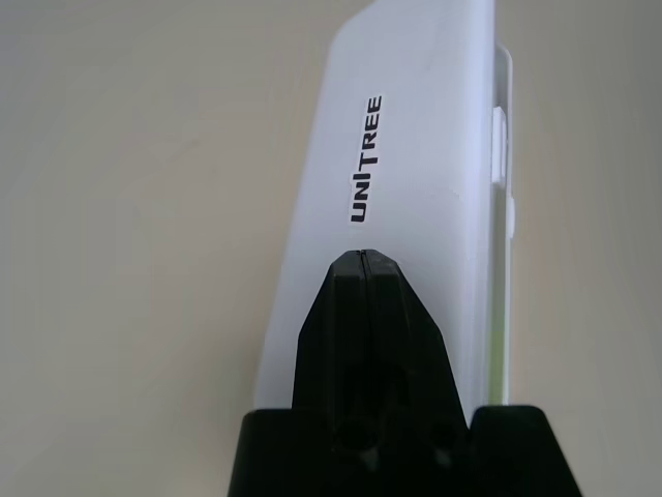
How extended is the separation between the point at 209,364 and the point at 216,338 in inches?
0.45

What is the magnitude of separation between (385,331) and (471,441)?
0.081 ft

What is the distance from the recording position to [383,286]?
0.089 m

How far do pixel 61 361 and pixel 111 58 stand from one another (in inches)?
7.50

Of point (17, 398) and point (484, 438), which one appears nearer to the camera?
point (484, 438)

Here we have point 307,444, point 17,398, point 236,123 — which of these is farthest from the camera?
point 236,123

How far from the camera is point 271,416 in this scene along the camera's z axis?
65 mm

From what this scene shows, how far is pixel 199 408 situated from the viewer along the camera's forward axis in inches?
6.56

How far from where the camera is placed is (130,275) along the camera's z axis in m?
0.195

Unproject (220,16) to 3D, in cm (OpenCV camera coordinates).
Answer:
(-7.2, -15.3, 26.4)

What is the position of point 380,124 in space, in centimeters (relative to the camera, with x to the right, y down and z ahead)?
(1.7, -4.4, 14.4)

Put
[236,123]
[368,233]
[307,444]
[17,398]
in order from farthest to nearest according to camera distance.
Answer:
[236,123]
[17,398]
[368,233]
[307,444]

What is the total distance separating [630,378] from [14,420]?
0.248 meters

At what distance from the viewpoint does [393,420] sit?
0.065 m

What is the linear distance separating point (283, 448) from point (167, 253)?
15.6cm

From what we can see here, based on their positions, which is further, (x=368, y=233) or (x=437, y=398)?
(x=368, y=233)

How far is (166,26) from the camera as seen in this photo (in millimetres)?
265

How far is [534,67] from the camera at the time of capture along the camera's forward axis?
20.7 centimetres

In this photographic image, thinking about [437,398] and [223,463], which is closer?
[437,398]

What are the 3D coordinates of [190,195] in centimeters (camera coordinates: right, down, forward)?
(-7.2, -2.8, 20.8)

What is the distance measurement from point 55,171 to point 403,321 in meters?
0.233

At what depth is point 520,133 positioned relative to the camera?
194mm

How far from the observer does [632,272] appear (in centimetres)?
16.0
